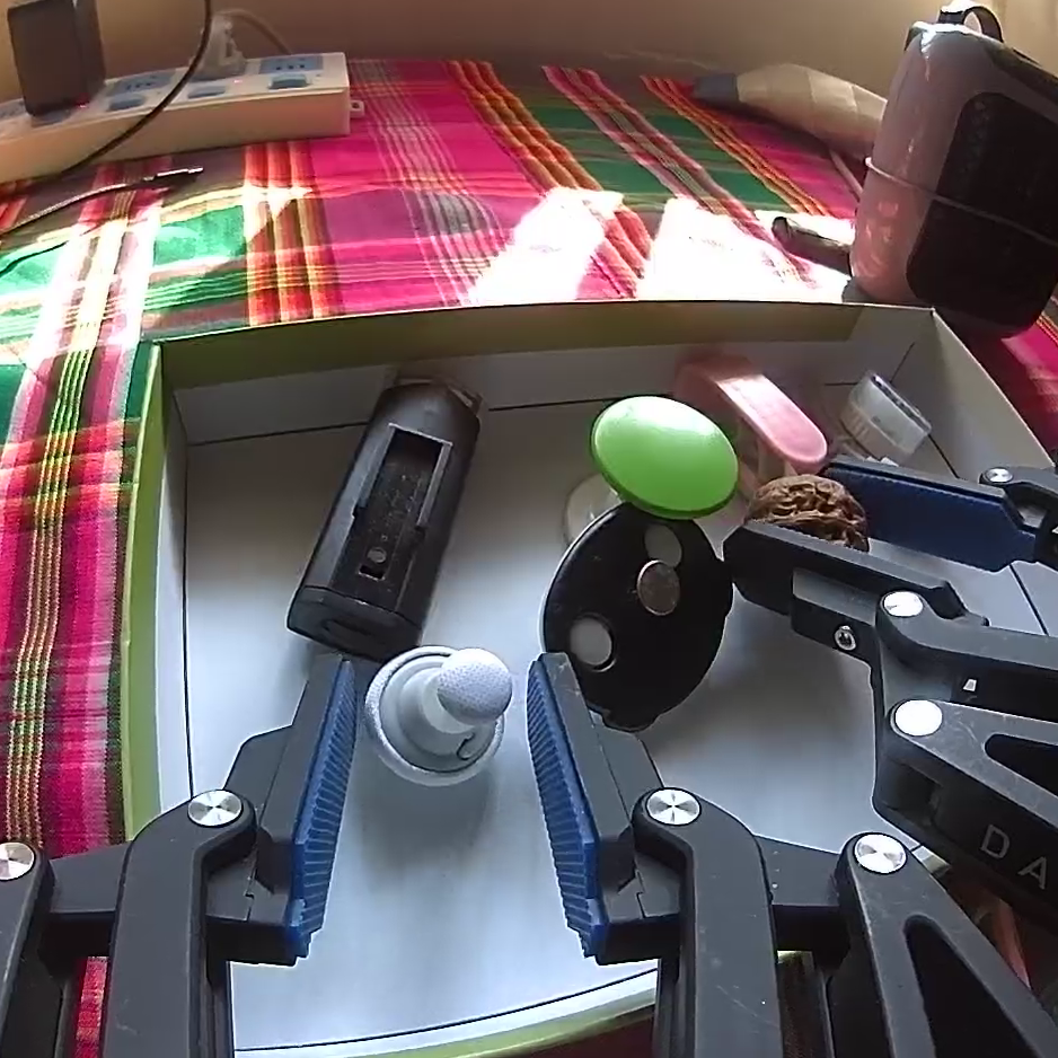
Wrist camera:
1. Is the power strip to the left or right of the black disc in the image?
Left
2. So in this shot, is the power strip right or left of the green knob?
Left
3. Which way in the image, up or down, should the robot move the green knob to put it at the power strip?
Up
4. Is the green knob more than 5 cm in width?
Nope
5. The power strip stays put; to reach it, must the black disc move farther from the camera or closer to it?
Farther
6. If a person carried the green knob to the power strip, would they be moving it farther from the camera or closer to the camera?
Farther
